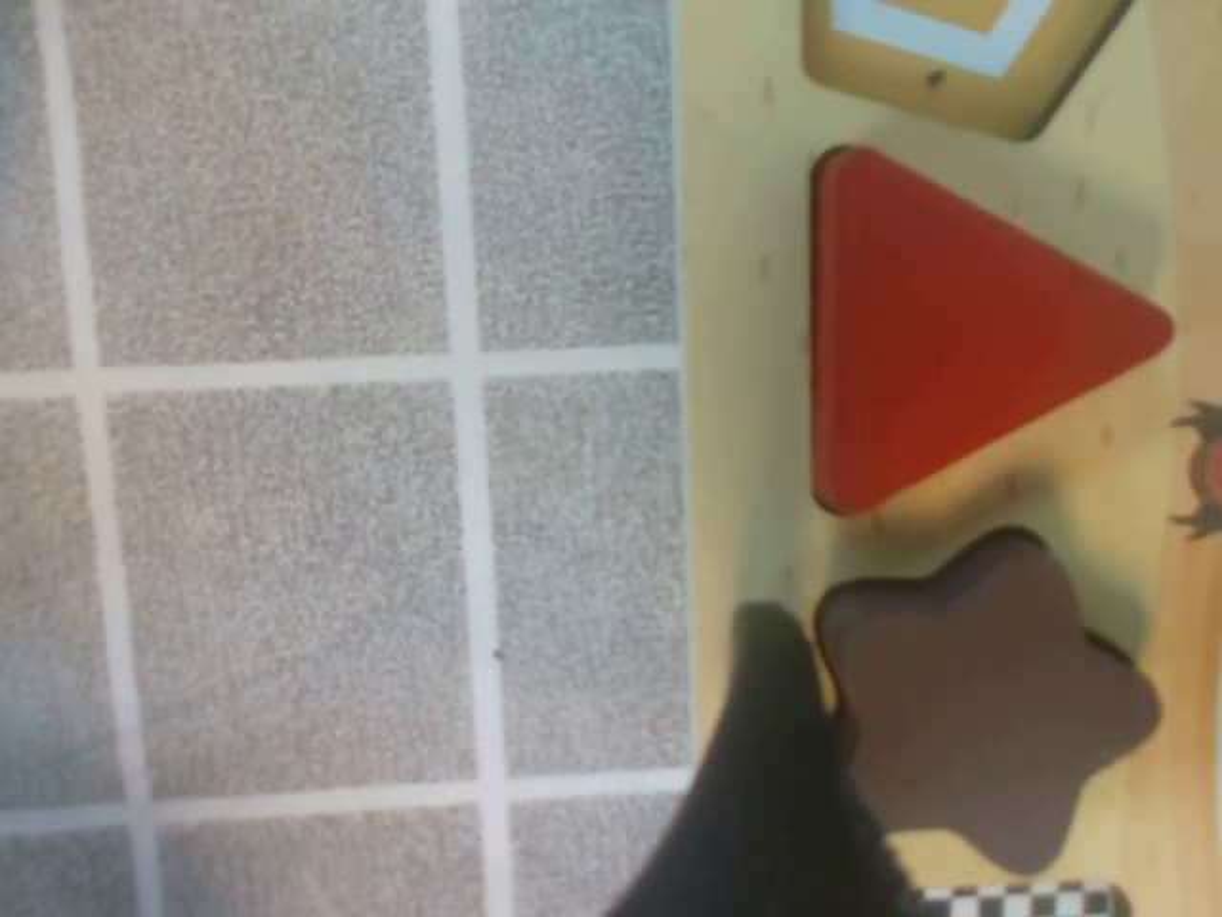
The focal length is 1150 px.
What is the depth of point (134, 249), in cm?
11.9
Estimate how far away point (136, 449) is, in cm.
12.2
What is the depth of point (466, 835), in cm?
13.0
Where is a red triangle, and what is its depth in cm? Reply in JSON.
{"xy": [938, 323], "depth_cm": 11.1}
